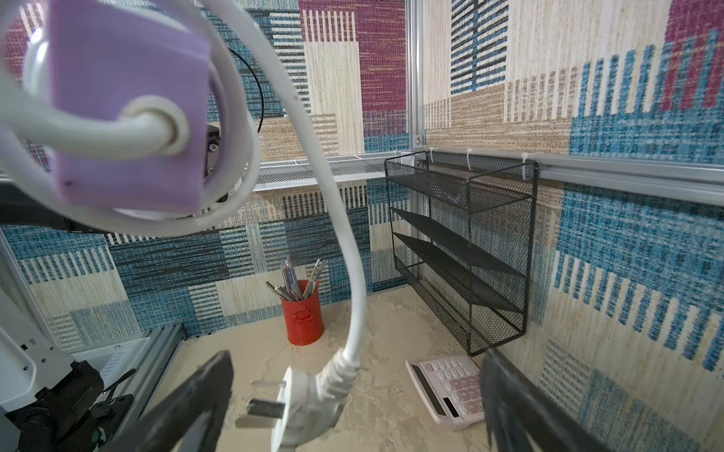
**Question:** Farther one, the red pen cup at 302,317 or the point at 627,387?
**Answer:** The red pen cup at 302,317

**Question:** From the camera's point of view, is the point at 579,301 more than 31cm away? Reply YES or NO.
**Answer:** YES

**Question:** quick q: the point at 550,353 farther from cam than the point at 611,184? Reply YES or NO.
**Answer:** YES

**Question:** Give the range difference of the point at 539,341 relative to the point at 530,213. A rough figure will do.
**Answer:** 6cm

